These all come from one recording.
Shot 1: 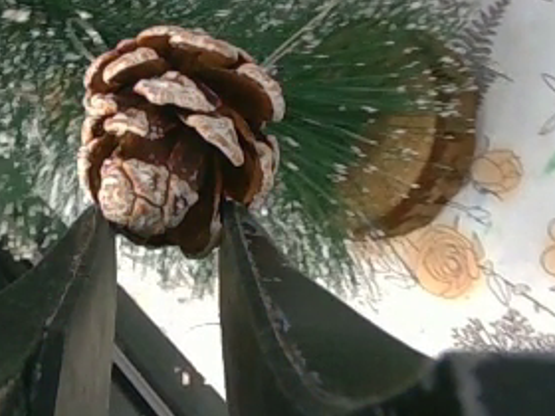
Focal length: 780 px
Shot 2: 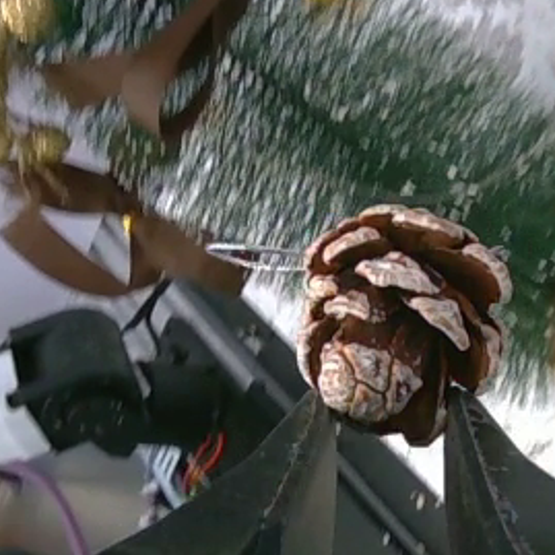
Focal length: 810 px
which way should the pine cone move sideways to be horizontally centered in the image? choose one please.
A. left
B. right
A. left
